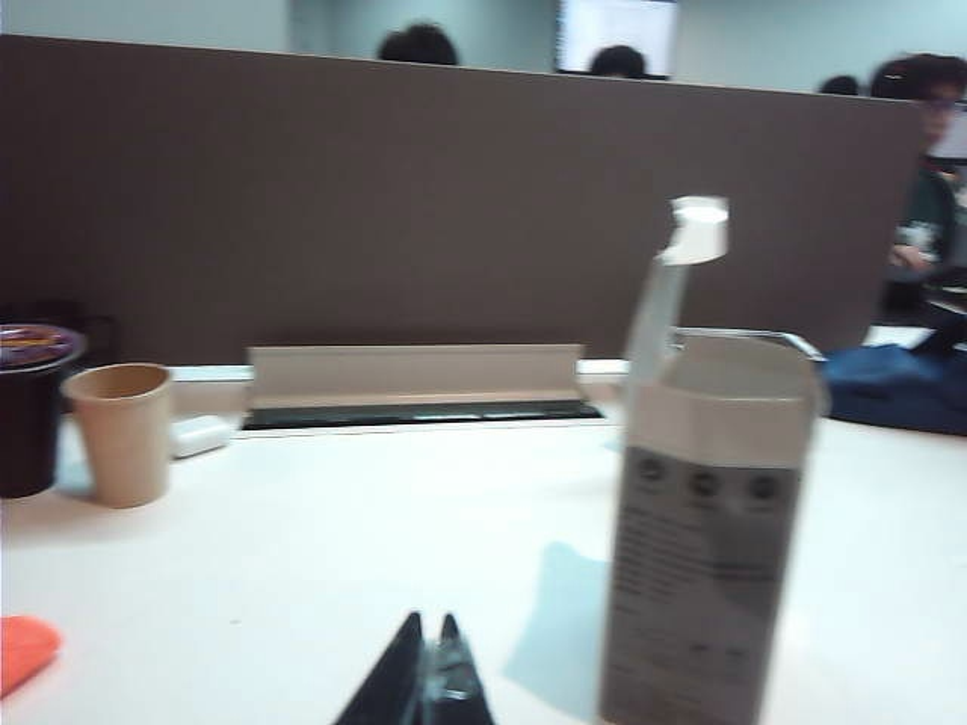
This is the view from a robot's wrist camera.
Compared with the fingertips, the mask box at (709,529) sits off to the side by 9.9 centimetres to the right.
The depth of the mask box is 29.5 centimetres.
